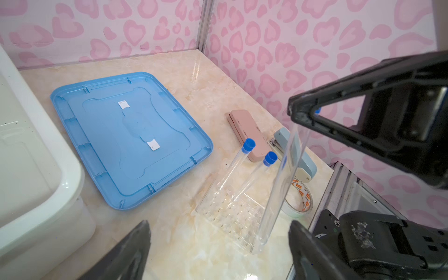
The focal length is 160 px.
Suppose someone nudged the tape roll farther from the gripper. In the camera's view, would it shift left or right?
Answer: Right
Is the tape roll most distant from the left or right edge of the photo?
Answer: Left
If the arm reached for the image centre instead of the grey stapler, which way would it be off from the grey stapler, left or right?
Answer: Left
